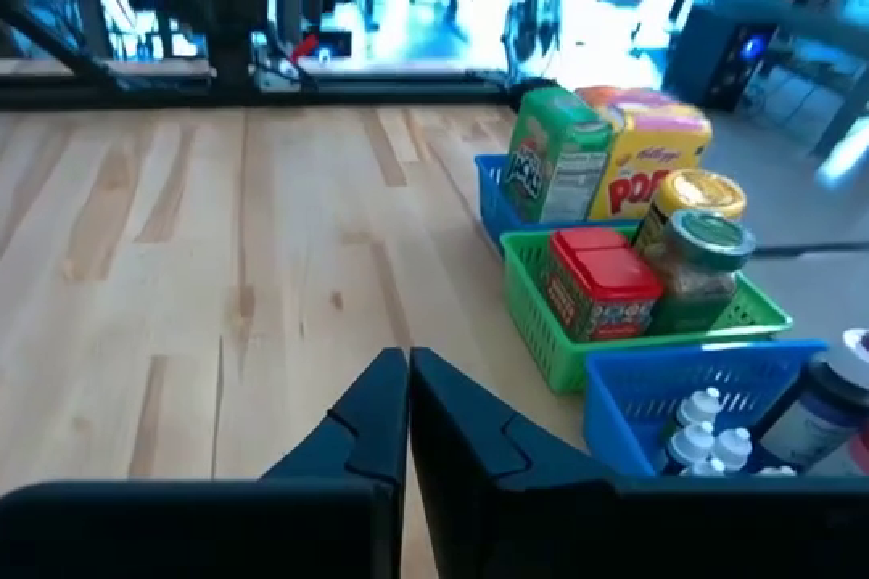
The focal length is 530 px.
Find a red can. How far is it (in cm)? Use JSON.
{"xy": [601, 283], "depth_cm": 29.2}
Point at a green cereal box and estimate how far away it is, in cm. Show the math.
Position in the image: (560, 142)
Edge pixels: (538, 221), (574, 96)
Size in the image = √((574 - 538)² + (221 - 96)²) = 130 px
Actual size ≈ 9.3 cm
Depth = focal length × actual size / size in the image = 530 × 9.3 / 130 = 37.9 cm
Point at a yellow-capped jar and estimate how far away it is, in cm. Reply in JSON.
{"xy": [694, 187], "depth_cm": 32.5}
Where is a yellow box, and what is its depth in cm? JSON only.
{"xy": [662, 127], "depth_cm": 36.2}
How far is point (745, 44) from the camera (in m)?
2.88
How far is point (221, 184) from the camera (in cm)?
51.3
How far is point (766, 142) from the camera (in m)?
2.75
